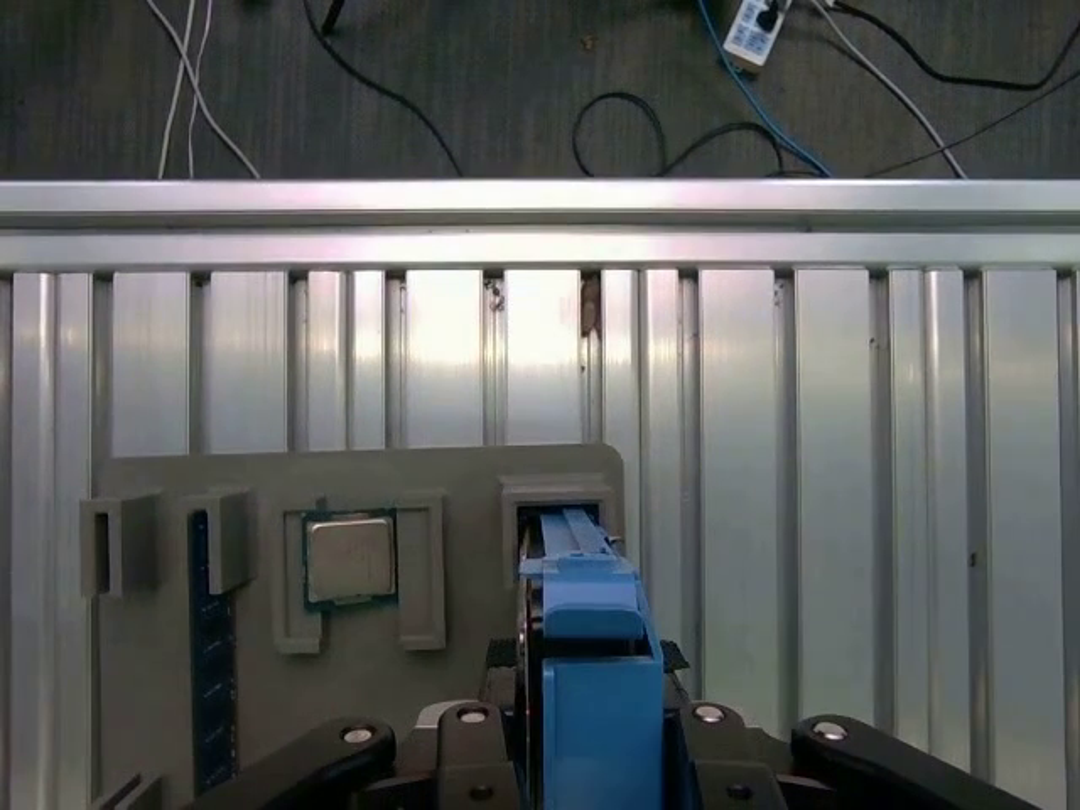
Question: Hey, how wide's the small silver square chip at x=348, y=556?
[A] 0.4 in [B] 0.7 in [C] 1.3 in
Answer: C

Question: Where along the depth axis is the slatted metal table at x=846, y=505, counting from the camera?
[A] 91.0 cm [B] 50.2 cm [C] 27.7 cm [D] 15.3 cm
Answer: C

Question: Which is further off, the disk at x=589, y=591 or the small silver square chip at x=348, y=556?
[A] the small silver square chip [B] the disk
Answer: A

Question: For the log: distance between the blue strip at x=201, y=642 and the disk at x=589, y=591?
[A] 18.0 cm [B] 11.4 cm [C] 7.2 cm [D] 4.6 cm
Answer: A

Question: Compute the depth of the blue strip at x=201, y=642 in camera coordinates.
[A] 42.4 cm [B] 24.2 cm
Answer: B

